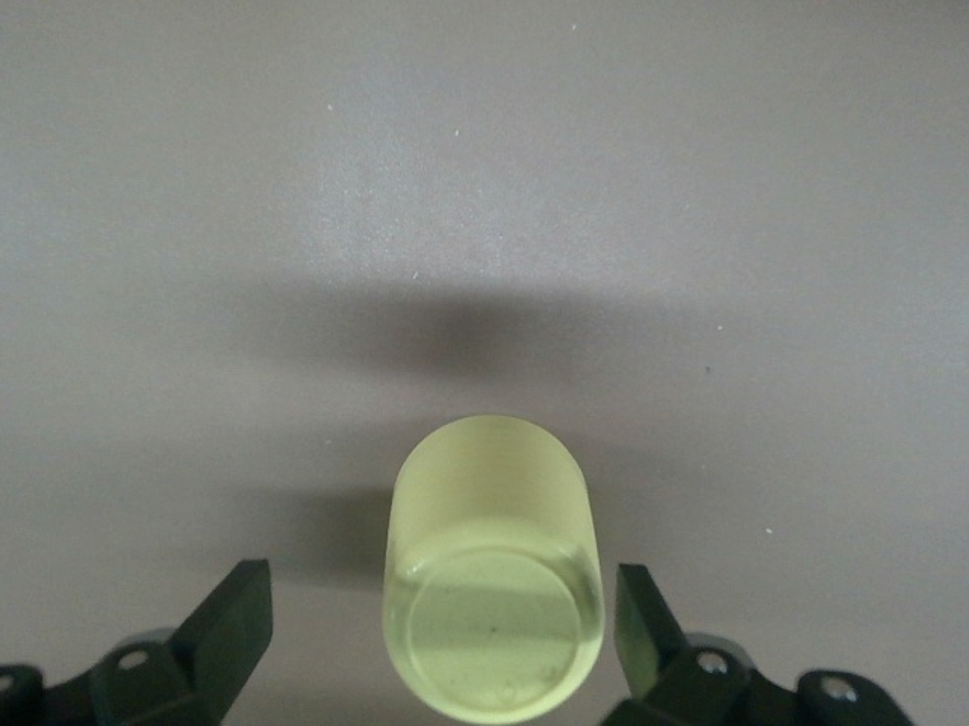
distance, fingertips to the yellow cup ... 3 centimetres
